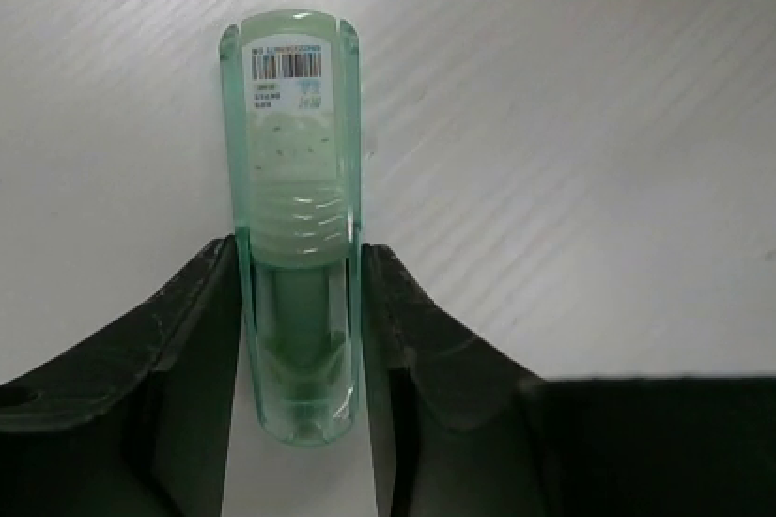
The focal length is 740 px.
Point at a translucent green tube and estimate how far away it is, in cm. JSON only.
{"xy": [290, 62], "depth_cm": 13.5}
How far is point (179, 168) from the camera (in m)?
0.152
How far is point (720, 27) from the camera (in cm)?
16.3
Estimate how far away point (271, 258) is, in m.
0.140
